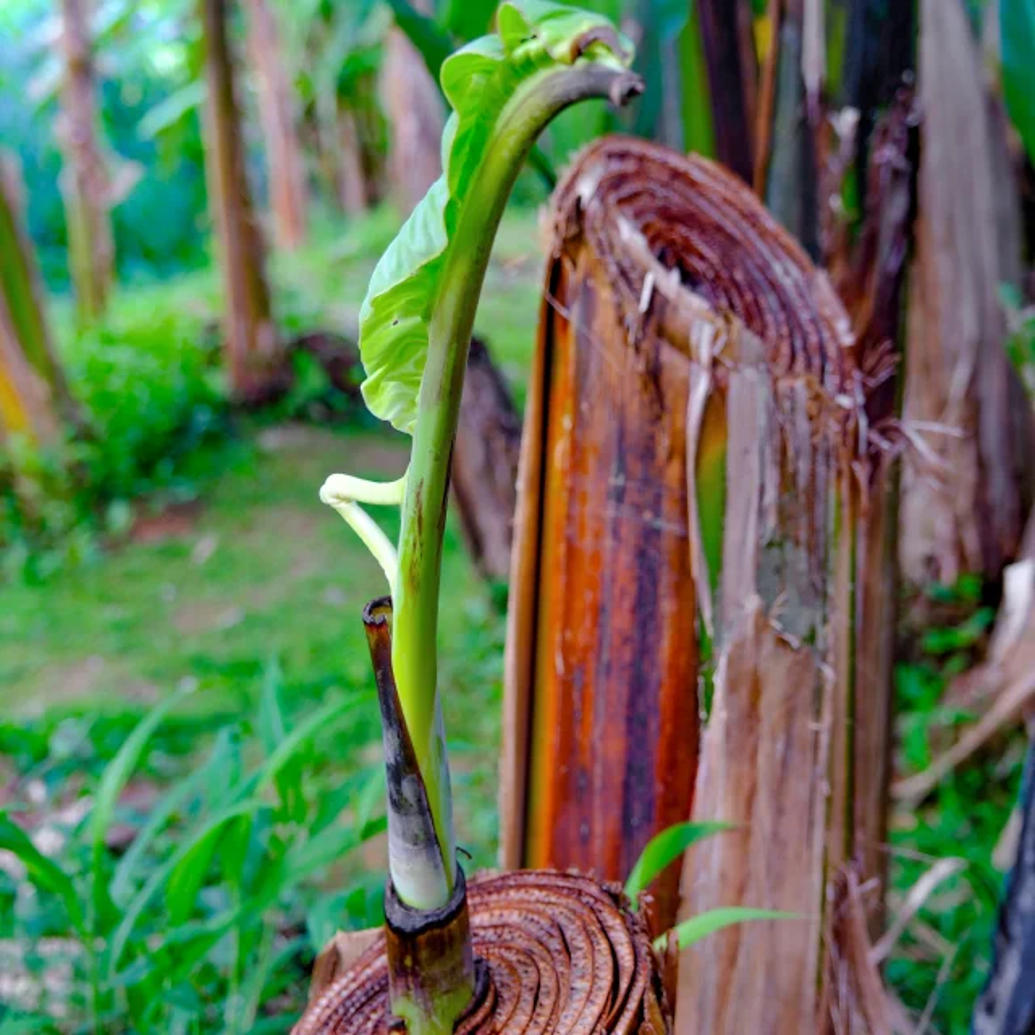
Q1. Give me the depth of the green stem @ 443,411.
A) 26.9 inches B) 44.2 inches C) 16.4 inches
A1. A

